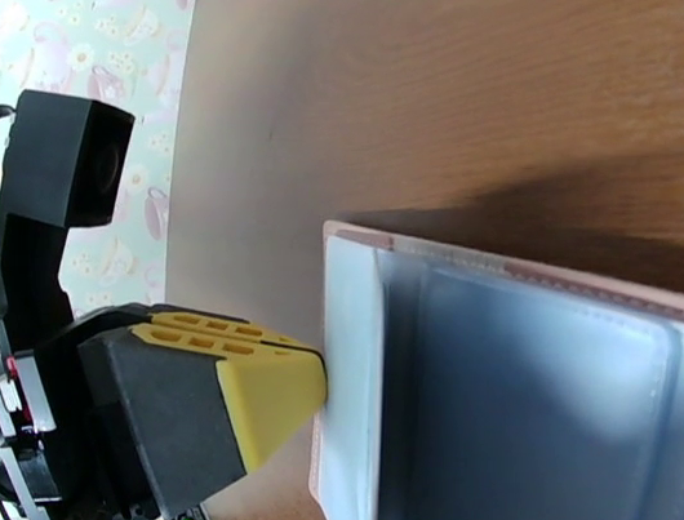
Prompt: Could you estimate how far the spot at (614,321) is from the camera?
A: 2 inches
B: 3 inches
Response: B

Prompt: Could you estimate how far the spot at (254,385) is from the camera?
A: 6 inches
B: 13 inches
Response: A

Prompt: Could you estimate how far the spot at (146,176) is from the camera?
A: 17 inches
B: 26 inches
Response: B

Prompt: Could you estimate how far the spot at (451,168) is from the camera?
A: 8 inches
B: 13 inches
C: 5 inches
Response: C

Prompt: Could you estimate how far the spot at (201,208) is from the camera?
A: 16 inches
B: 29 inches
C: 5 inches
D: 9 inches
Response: A

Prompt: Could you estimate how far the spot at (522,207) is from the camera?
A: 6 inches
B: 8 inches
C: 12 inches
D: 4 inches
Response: D

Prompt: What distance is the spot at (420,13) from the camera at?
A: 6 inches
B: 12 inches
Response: A

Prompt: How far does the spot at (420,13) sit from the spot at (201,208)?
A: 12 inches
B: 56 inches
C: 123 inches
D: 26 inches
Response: A

